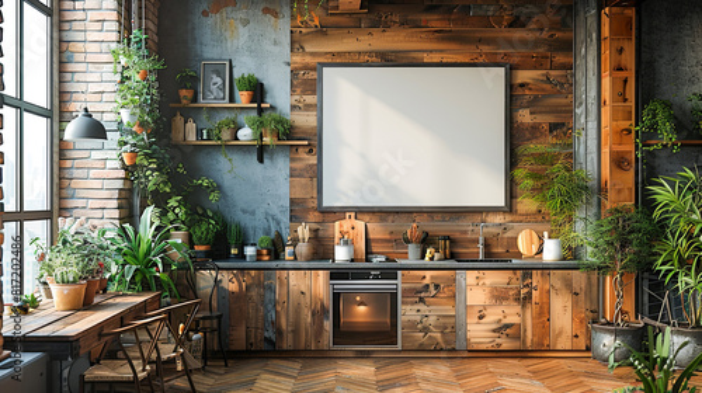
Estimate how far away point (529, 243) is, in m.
6.30
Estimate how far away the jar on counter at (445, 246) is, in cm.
628.9
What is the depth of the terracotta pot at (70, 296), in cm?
407.8
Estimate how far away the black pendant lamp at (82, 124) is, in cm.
450.0
